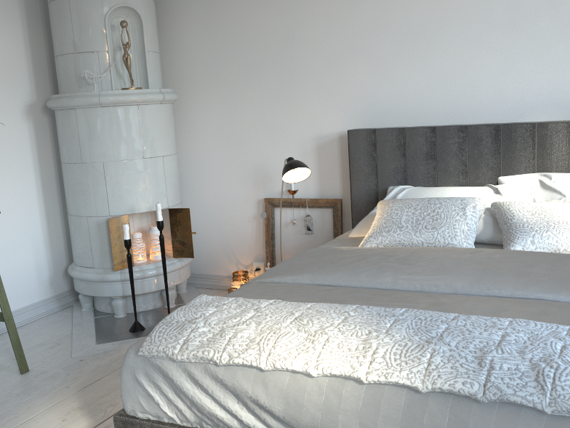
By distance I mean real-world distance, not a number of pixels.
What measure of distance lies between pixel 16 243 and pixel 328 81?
6.93 feet

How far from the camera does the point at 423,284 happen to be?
2.23m

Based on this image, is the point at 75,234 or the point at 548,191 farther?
the point at 75,234

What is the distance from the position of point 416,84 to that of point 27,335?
8.60ft

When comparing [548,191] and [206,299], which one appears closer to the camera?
[206,299]

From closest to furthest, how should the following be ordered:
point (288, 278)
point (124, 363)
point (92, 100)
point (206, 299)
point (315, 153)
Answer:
point (124, 363), point (206, 299), point (288, 278), point (92, 100), point (315, 153)

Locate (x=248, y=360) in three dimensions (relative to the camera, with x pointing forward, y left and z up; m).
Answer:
(1.72, 0.10, -0.39)

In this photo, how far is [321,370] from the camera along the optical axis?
1.62 metres

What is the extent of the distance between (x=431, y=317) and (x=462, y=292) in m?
0.45

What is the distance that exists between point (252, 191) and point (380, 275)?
197cm

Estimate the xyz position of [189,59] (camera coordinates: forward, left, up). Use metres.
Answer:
(4.22, 0.62, 1.00)

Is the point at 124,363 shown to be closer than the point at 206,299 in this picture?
Yes

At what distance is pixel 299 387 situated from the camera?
165 centimetres

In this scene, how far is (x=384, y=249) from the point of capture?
264 cm

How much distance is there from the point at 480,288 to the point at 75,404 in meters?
1.77

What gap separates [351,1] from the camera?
12.0ft

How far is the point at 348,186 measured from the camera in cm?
386

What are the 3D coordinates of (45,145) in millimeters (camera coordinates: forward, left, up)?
(4108, 1511, 429)

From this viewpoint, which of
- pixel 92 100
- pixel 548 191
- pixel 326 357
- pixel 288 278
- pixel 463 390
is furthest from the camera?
pixel 92 100

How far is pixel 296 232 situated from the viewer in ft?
13.4

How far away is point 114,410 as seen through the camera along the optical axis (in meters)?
2.69

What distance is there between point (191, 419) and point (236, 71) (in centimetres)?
268

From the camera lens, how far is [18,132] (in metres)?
3.93
